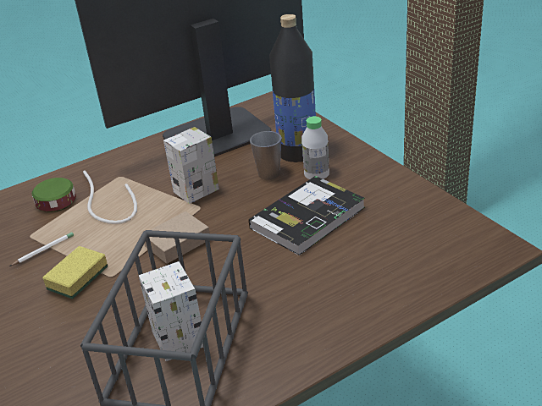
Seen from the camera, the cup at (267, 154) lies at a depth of 150 centimetres.
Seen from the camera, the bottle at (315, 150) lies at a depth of 149 centimetres.
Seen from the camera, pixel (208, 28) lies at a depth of 154 centimetres.
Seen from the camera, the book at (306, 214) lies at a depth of 139 centimetres.
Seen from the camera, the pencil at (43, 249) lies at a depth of 140 centimetres.
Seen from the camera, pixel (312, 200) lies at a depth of 143 centimetres.
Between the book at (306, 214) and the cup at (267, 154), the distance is 18 centimetres.
